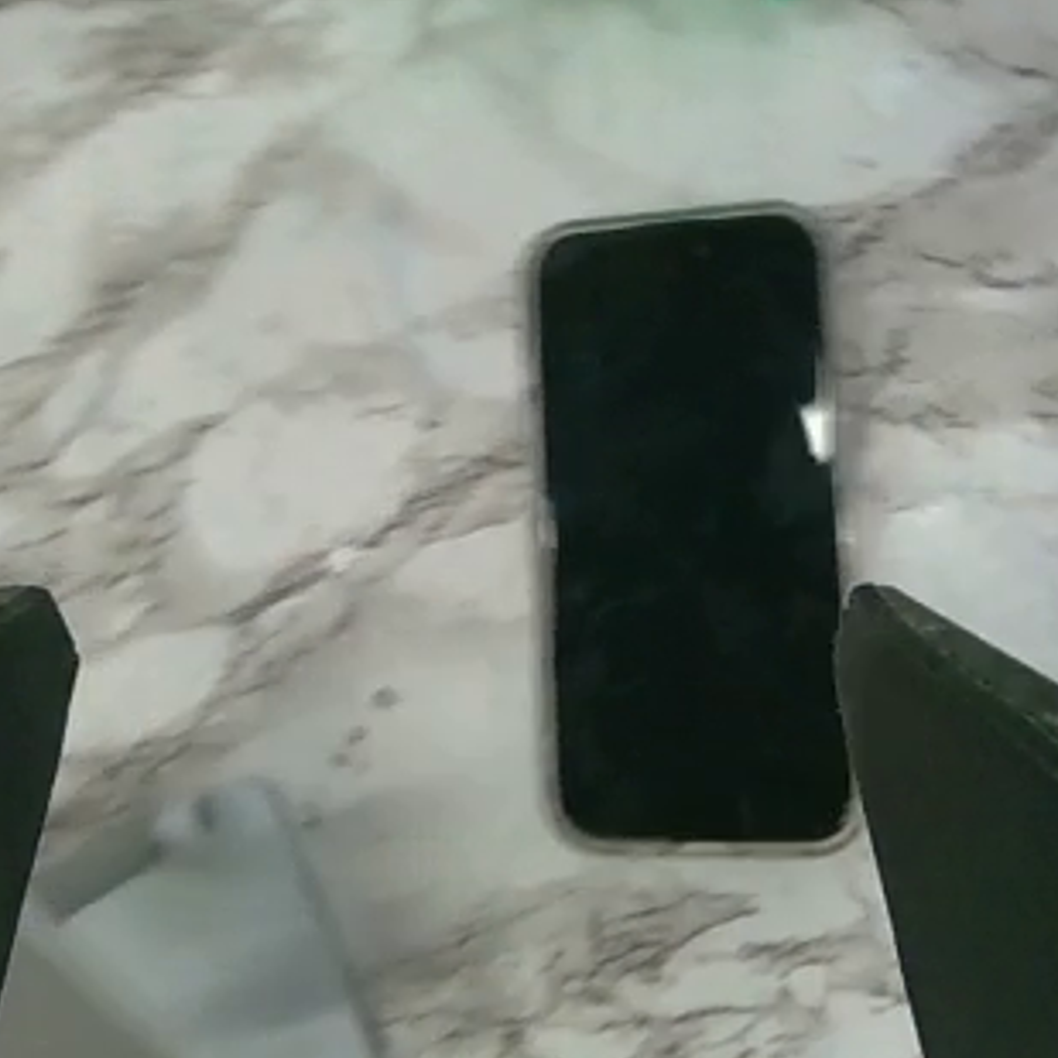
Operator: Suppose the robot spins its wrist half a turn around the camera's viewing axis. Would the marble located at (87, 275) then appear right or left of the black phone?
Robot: Right
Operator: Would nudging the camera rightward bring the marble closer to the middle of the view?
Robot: No
